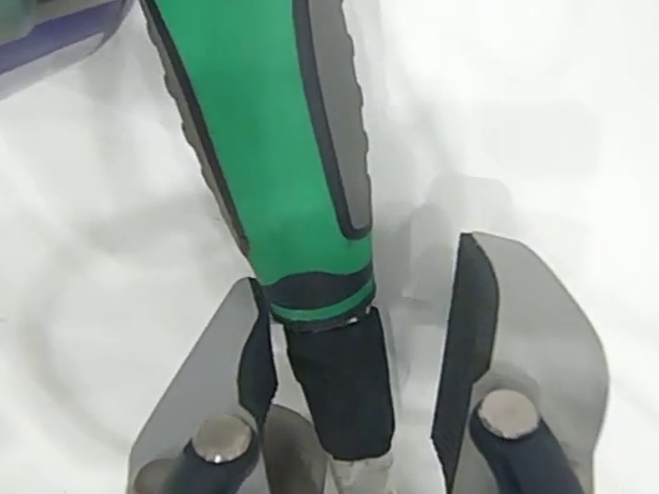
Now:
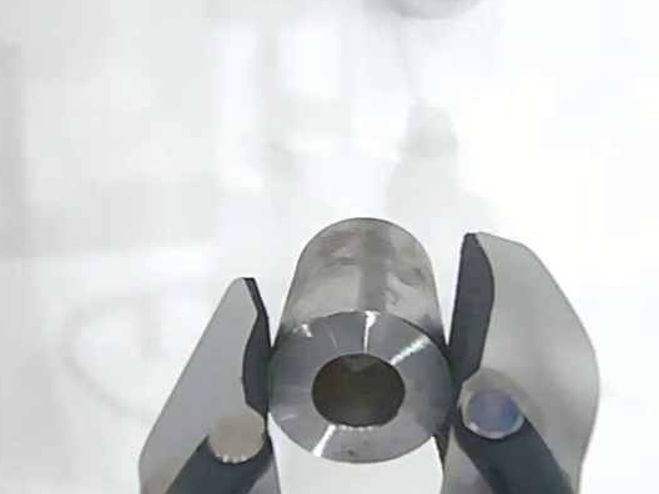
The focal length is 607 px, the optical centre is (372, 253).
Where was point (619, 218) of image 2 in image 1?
[541, 229]
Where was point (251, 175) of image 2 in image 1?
[1, 353]
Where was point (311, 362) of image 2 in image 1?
moved
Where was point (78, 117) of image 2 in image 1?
out of view
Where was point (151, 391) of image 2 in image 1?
out of view
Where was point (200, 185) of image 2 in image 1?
out of view
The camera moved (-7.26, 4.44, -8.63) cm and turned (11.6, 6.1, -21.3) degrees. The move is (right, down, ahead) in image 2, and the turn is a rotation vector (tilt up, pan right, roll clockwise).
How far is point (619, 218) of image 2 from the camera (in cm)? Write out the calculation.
In image 1: (541, 229)
Lens distortion: small
Corrected for the turn = (541, 229) rotated by (-11.6, -6.1, 21.3) degrees = (452, 401)
Disparity in y = 401 − 218 = 183 px
Pixels from centre = 401 − 253 = 148 px
Depth = (focal length × move down − pixels from centre × move ahead) ÷ disparity = (607 × 4.44 − 148 × (-8.63)) ÷ 183 = (2695.08 − (-1277.24)) ÷ 183 = 3972.32 ÷ 183 = 21.7 cm
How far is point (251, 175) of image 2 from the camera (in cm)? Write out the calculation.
In image 1: (1, 353)
Lens distortion: small
Corrected for the turn = (1, 353) rotated by (-11.6, -6.1, 21.3) degrees = (-144, 321)
Disparity in x = -144 − 251 = -395 px
Pixels from centre = -144 − 372 = -516 px
Depth = (focal length × move right − pixels from centre × move ahead) ÷ disparity = (607 × (-7.26) − (-516) × (-8.63)) ÷ (-395) = (-4406.82 − 4453.08) ÷ (-395) = -8859.9 ÷ (-395) = 22.4 cm
